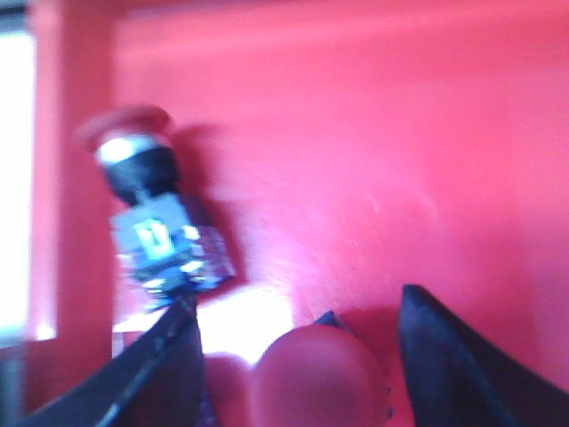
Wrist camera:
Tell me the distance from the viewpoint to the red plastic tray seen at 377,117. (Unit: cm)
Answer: ~21.7 cm
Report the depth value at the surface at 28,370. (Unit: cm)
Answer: ~18.5 cm
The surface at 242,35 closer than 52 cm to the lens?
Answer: yes
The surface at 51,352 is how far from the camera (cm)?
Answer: ~19.4 cm
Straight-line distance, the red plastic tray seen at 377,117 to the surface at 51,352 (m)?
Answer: ~0.164 m
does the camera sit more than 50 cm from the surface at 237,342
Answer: no
